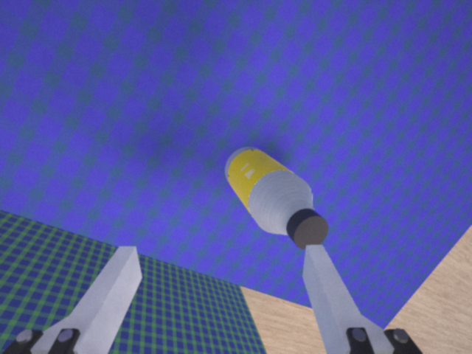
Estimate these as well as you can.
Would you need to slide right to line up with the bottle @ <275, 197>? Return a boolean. true
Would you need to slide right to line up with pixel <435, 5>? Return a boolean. true
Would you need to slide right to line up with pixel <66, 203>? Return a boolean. false
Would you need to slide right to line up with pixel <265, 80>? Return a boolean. true
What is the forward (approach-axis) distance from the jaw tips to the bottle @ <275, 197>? 7.7cm
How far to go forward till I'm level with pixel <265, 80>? 20.7cm
